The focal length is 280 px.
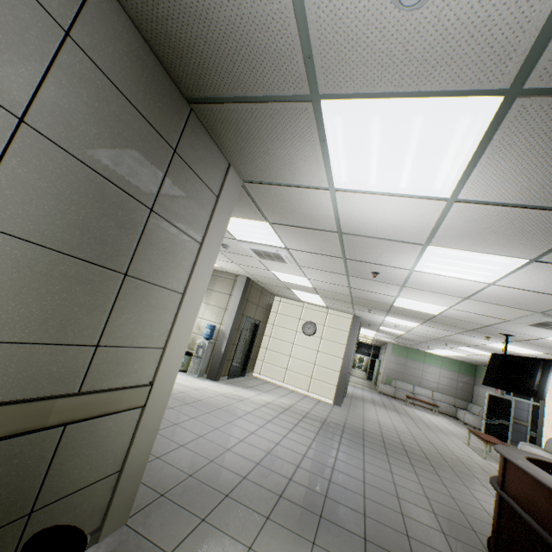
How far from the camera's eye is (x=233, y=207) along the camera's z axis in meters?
2.89

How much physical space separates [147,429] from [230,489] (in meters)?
1.57

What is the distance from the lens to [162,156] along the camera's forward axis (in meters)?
1.96

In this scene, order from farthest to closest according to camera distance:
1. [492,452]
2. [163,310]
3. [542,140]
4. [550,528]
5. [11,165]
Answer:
[492,452], [550,528], [163,310], [542,140], [11,165]

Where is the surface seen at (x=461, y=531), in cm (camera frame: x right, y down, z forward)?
(253, 348, 376)

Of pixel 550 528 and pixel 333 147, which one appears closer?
pixel 333 147

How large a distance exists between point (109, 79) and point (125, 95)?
0.35 feet

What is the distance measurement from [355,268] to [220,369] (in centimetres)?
552

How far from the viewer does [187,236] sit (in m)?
2.37

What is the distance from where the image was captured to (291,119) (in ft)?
6.30

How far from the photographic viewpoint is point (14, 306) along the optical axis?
1.32 metres

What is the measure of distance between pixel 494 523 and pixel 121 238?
5329 millimetres

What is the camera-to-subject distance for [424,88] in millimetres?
1453

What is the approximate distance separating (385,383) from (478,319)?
45.1 feet

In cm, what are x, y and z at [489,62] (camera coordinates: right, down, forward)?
(97, -97, 126)

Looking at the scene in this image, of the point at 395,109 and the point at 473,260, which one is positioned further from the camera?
the point at 473,260

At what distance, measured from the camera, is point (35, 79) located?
48.4 inches

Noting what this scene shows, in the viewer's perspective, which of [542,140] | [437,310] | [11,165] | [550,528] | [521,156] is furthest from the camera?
[437,310]

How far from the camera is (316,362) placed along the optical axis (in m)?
10.5

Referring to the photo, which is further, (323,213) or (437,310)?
(437,310)

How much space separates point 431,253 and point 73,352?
11.9ft

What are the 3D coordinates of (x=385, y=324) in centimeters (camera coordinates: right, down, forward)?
(421, 187, 1057)

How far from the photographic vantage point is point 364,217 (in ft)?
9.77
